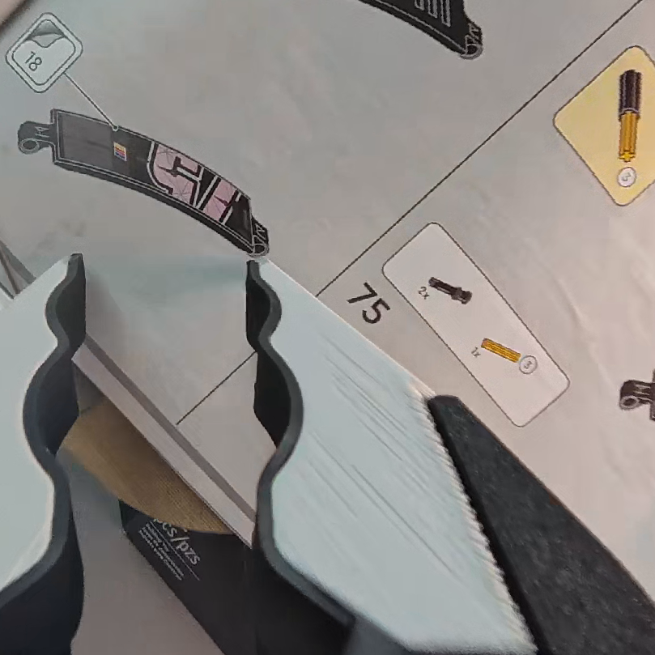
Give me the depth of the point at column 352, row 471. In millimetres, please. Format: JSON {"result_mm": 85}
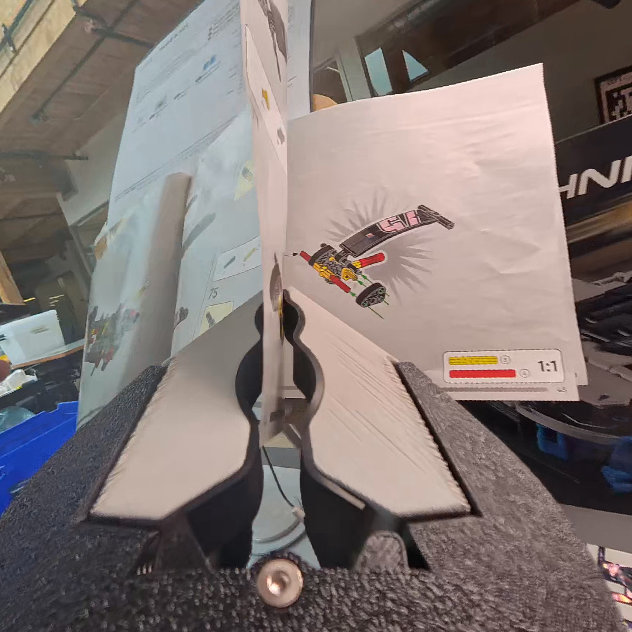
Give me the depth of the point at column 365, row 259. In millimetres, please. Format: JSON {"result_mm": 241}
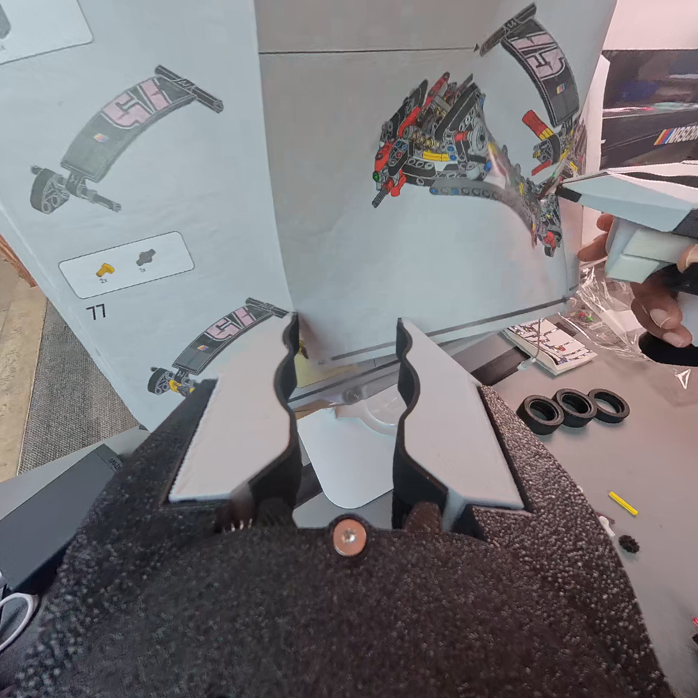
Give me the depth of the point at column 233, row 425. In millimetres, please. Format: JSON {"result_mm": 78}
